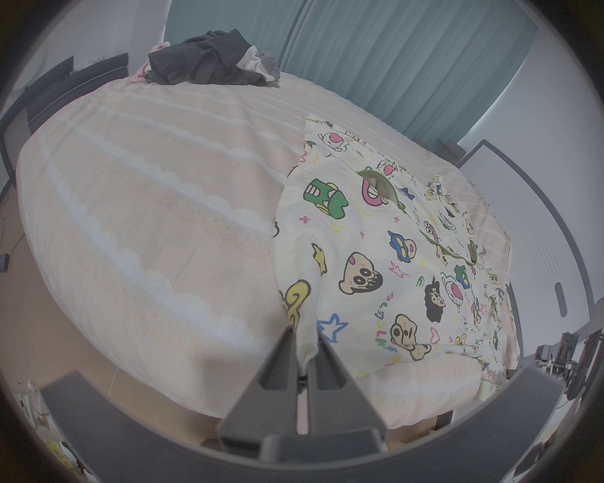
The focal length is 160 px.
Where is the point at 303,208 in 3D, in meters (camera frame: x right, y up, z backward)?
(0.002, 0.028, -0.138)

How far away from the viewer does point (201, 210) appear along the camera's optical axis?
0.118 m

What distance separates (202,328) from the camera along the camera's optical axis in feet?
0.265

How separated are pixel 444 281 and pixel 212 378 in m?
0.272

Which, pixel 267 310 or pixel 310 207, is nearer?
pixel 267 310

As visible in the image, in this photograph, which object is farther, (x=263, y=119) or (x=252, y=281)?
(x=263, y=119)

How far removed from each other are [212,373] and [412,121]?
1883 millimetres

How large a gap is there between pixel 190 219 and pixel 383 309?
16.9 centimetres

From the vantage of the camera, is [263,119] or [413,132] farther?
[413,132]

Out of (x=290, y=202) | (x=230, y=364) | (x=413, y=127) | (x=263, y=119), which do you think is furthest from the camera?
(x=413, y=127)

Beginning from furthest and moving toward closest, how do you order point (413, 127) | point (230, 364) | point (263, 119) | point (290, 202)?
1. point (413, 127)
2. point (263, 119)
3. point (290, 202)
4. point (230, 364)

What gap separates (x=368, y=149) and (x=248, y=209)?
0.983ft

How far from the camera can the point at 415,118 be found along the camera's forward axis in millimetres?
1063

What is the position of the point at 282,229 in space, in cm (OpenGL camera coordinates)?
(-1.4, 0.9, -12.4)

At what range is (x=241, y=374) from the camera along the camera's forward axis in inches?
3.02

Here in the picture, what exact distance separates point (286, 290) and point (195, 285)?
58 millimetres

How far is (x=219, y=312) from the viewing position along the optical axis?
0.290 feet

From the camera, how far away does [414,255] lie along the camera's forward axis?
17.4cm

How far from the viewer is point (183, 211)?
11.1 cm

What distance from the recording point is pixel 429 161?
0.689 meters

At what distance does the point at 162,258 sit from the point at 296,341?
100 millimetres

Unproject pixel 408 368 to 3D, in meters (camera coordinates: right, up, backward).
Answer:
(0.097, -0.115, -0.107)

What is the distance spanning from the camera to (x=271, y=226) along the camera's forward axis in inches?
5.20
